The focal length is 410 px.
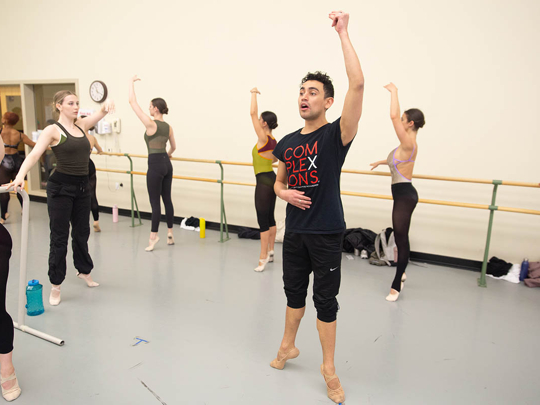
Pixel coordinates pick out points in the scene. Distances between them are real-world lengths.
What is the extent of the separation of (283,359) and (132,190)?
13.8 feet

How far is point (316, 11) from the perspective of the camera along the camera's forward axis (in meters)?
5.09

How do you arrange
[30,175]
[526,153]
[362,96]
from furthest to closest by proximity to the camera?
[30,175] > [526,153] > [362,96]

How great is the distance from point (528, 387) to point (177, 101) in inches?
210

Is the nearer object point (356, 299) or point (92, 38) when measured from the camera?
point (356, 299)

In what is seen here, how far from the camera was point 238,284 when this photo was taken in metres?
3.85

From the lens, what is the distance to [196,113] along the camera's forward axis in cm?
601

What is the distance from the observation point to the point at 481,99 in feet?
14.7

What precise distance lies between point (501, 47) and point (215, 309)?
3.89 meters

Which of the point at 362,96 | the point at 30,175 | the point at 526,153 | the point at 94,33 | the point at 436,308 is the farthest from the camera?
the point at 30,175

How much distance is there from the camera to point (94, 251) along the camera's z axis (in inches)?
185

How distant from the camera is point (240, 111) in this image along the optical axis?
5699mm

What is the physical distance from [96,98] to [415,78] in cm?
493

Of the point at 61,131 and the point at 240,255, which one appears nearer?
the point at 61,131

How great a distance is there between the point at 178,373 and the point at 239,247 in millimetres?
2814

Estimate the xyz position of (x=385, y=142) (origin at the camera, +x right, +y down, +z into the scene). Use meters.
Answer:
(1.37, -0.72, 4.94)

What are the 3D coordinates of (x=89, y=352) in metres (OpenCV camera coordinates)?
(-1.14, 0.95, 2.59)

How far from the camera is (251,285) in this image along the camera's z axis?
3.84 m

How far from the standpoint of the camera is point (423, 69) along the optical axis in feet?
15.3

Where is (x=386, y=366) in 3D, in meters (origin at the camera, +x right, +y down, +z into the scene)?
(0.72, 1.01, 2.56)

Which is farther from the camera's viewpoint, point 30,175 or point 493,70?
point 30,175

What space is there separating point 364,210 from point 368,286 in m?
1.44

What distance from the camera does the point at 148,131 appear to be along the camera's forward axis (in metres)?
4.66
